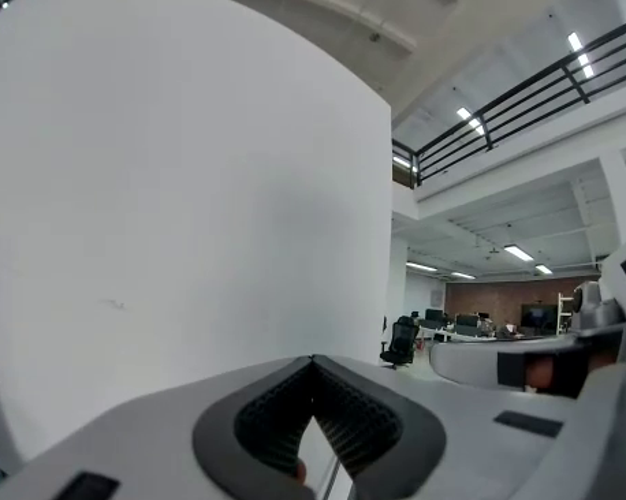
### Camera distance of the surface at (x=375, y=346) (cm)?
61.2 cm

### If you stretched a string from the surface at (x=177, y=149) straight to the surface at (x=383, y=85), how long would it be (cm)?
569.8 cm

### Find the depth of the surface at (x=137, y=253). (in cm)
42.5 cm

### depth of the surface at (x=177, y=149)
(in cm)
49.6 cm

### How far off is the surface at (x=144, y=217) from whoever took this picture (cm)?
44.2 cm

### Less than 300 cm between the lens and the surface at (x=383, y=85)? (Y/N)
N

